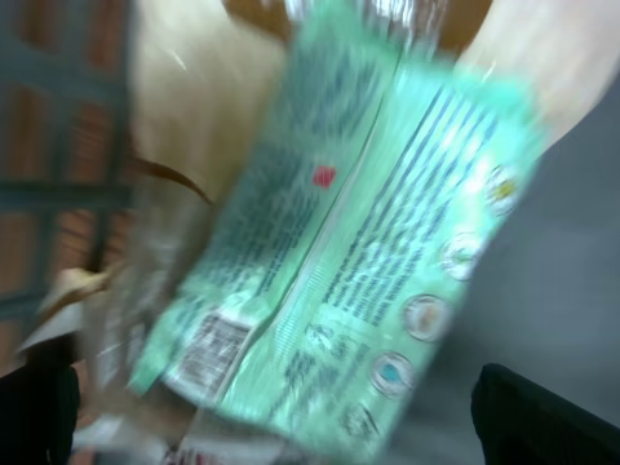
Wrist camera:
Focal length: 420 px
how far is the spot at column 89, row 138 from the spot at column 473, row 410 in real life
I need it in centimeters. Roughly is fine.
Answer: In the real scene, the spot at column 473, row 410 and the spot at column 89, row 138 are separated by 13 centimeters, point to point.
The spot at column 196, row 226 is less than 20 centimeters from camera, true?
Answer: yes
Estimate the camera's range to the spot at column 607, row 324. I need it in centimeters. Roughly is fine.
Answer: The estimated depth of the spot at column 607, row 324 from the camera is 15 centimeters.
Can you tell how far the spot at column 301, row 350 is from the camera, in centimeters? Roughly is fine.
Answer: Measured from the camera, the spot at column 301, row 350 is 11 centimeters away.
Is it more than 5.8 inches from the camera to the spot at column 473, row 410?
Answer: no
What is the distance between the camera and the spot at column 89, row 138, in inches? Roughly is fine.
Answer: From the lens, the spot at column 89, row 138 is about 5 inches away.
